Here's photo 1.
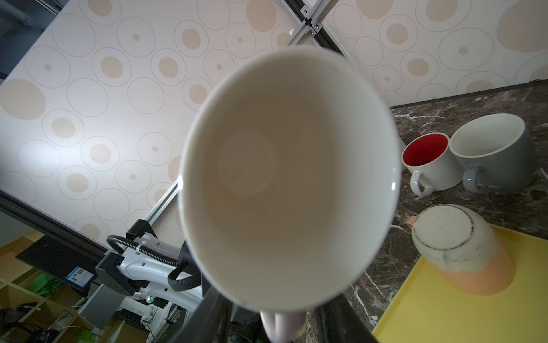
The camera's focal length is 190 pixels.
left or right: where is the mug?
right
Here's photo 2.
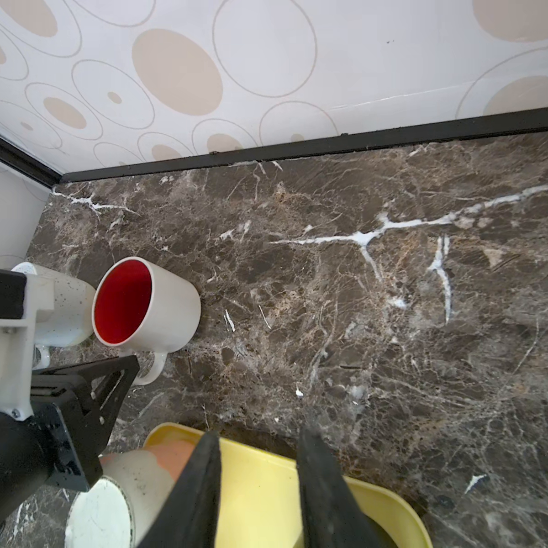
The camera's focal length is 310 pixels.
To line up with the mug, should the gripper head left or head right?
left
